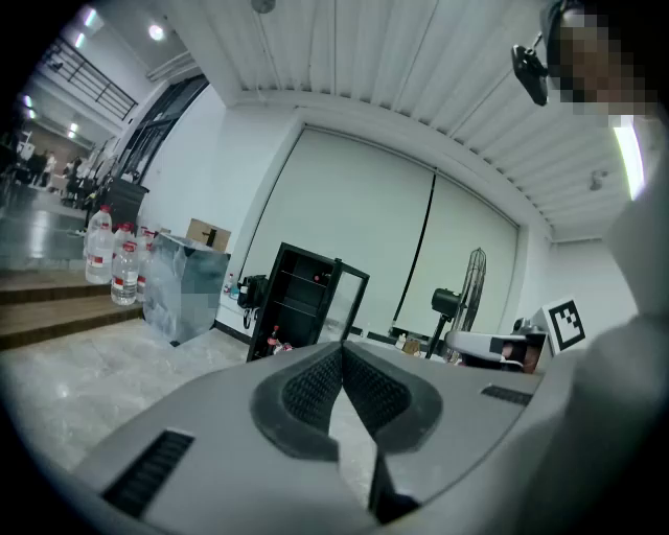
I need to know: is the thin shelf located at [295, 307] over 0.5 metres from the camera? Yes
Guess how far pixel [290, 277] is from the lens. 1.20 metres
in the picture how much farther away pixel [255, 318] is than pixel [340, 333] 0.24 metres
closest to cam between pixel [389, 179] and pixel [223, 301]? Pixel [223, 301]
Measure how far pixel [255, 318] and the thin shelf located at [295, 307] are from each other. 0.49 metres
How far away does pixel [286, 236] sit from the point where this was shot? 1.61 metres
